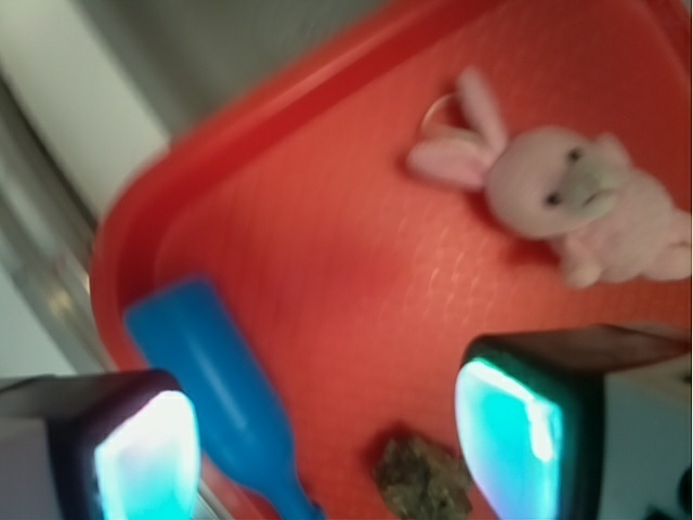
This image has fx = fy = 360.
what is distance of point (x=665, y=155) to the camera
5.6 inches.

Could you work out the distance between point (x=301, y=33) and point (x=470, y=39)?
2.6 inches.

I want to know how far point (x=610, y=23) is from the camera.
5.4 inches.

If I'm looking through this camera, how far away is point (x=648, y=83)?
5.5 inches.

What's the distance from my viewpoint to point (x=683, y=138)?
5.6 inches.

